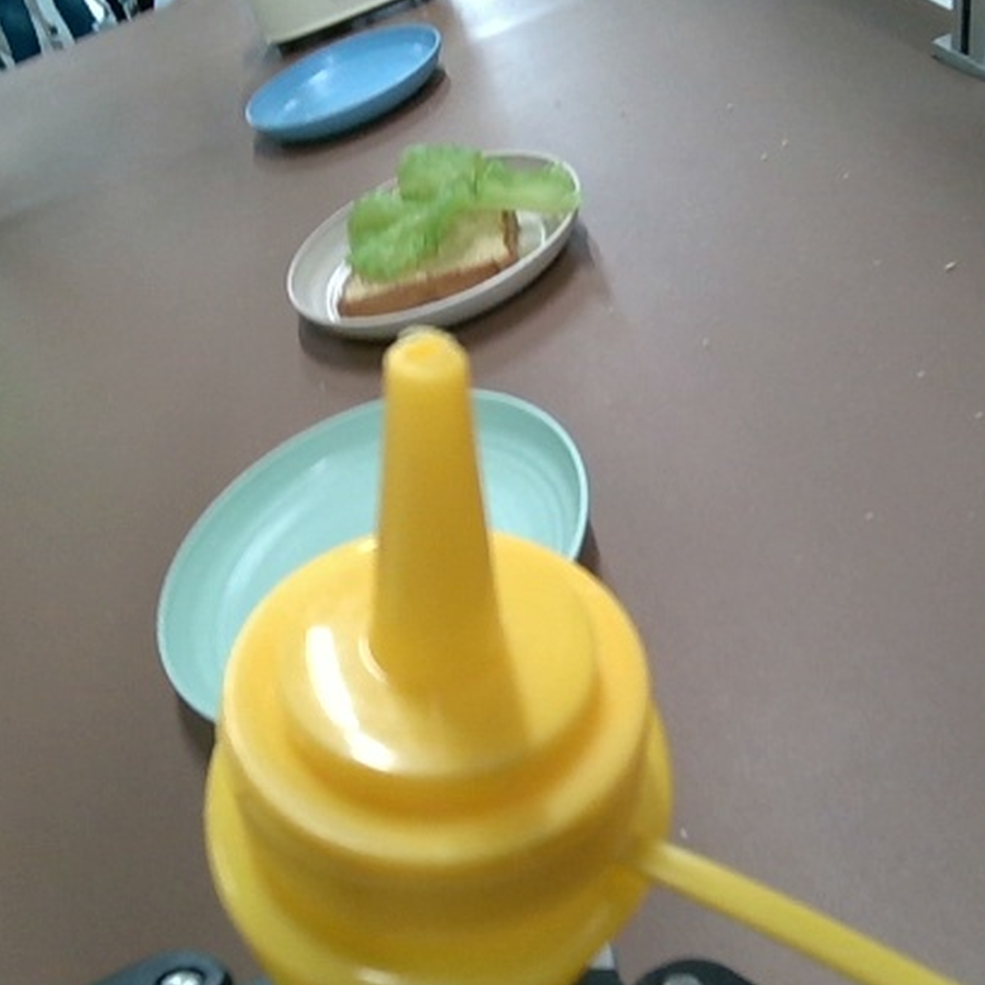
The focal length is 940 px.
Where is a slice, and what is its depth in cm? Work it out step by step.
Location: (478, 246)
Opposite edges: (345, 317), (517, 225)
Size in the image = sqrt((517 - 345)^2 + (317 - 225)^2) = 195 px
Actual size: about 12.0 cm
Depth = focal length * actual size / size in the image = 940 * 12.0 / 195 = 57.8 cm
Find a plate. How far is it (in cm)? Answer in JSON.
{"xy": [307, 499], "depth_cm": 46.7}
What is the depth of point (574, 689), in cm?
8.5
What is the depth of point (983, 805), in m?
0.281
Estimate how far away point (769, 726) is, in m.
0.320
